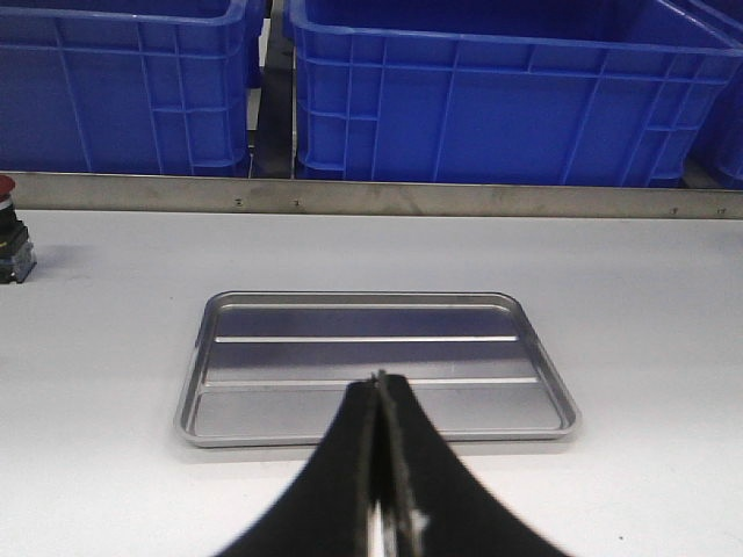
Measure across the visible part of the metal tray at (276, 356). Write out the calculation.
Actual span ≈ 24.1 cm
Edges: (192, 369), (554, 369)
Span in the image = 554 - 192 = 362 px
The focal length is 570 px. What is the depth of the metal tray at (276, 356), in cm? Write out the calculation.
Depth = focal length · actual span / span in the image = 570 · 24.1 / 362 = 37.9 cm
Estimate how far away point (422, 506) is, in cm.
7.1
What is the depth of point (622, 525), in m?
0.30
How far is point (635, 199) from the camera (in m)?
0.61
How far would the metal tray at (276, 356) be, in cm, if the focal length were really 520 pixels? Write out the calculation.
Depth = focal length · actual span / span in the image = 520 · 24.1 / 362 = 34.6 cm
